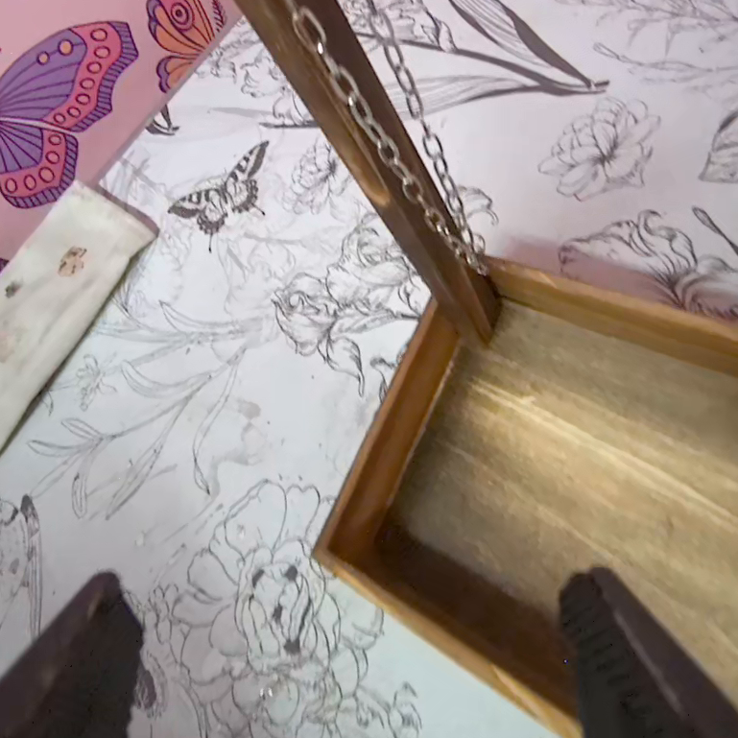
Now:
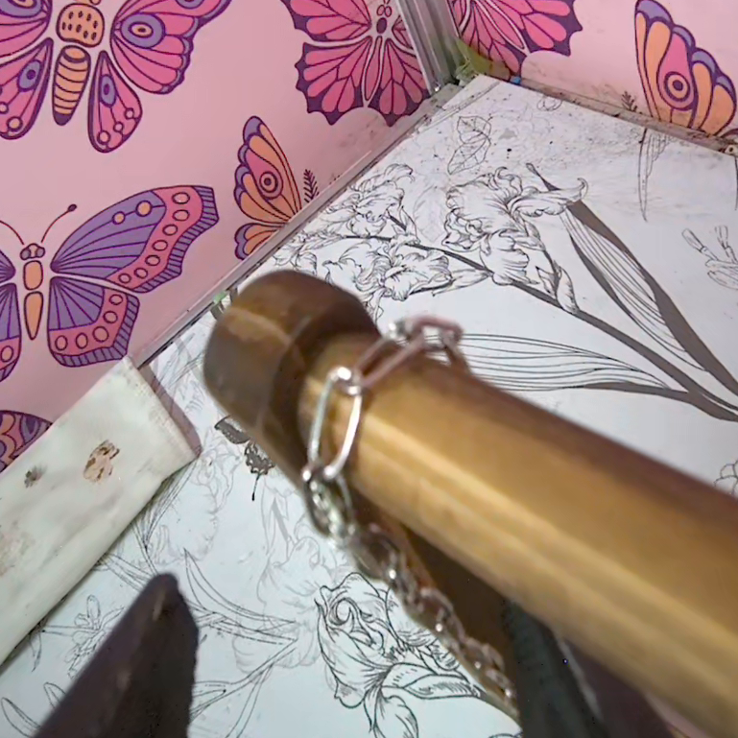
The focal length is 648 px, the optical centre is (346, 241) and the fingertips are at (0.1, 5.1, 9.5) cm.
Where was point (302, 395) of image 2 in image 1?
out of view
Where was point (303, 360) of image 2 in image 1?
out of view
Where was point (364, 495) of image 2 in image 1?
out of view
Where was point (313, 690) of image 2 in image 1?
[278, 354]
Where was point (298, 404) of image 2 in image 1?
out of view
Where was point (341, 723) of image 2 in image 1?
[302, 365]
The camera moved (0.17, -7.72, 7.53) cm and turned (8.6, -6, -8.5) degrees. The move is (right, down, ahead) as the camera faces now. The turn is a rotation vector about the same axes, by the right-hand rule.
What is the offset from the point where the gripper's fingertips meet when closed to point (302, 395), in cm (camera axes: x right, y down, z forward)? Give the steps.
In image 1: out of view, so can't triangulate
Depth by eye ≈ 7.9 cm
Right of the camera = (x - centre x) * depth / focal length = (302 - 346) * 7.9 / 648 = -0.5 cm
Down from the camera = (y - centre y) * depth / focal length = (395 - 241) * 7.9 / 648 = 1.9 cm
From the fingertips = (right, down, depth) - fingertips = (-0.5, 1.9, 7.9) - (0.1, 5.1, 9.5) = (-0.6, -3.2, -1.6) cm
Between the fingers? no
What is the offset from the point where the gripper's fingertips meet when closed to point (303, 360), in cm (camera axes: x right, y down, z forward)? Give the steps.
In image 1: out of view, so can't triangulate
Depth by eye ≈ 8.1 cm
Right of the camera = (x - centre x) * depth / focal length = (303 - 346) * 8.1 / 648 = -0.5 cm
Down from the camera = (y - centre y) * depth / focal length = (360 - 241) * 8.1 / 648 = 1.5 cm
From the fingertips = (right, down, depth) - fingertips = (-0.5, 1.5, 8.1) - (0.1, 5.1, 9.5) = (-0.6, -3.6, -1.4) cm
Between the fingers? no
